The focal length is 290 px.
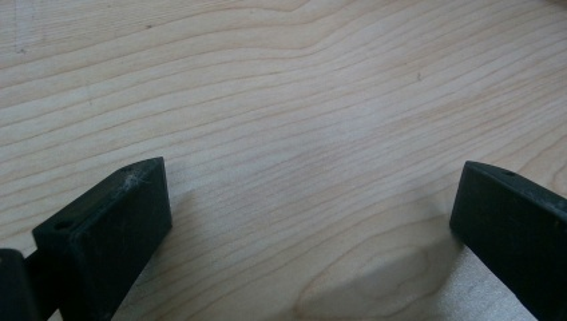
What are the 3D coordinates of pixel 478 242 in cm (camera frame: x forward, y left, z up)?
(7.4, -5.0, -2.1)

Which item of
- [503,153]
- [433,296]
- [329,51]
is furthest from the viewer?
[329,51]

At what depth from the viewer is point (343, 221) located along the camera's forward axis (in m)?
0.098

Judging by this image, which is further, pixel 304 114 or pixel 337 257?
pixel 304 114

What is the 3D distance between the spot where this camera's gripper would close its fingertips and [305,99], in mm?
33

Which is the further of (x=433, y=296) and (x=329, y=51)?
(x=329, y=51)

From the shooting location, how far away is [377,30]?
134mm

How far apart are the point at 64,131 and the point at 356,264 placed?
11.9cm

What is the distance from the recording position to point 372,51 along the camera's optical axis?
12.9 cm

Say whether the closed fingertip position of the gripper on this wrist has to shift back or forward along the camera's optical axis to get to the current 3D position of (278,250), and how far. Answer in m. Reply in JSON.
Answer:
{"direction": "back", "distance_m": 0.019}

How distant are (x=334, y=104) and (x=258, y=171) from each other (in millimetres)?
42

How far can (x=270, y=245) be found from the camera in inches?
3.74

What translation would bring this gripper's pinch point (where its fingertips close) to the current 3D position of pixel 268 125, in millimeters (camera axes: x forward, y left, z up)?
(0, 16, 21)

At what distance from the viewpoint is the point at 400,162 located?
4.22 inches

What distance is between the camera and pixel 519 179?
6.5 cm

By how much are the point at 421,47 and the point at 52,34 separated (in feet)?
0.555

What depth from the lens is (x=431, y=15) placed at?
138 millimetres

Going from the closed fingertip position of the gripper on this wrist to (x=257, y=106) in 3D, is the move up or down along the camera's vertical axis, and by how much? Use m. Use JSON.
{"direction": "up", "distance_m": 0.029}

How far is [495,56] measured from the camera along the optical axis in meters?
0.128

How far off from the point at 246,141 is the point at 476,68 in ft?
0.342

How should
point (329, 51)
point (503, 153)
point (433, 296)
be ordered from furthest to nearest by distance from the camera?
point (329, 51) → point (503, 153) → point (433, 296)

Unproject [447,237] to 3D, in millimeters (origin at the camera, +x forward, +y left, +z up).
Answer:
(96, -54, -26)

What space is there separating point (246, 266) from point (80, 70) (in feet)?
0.361

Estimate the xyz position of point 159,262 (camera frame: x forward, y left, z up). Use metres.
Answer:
(0.093, 0.040, -0.033)

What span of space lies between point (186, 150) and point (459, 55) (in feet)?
0.407

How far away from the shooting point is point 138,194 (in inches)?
2.80
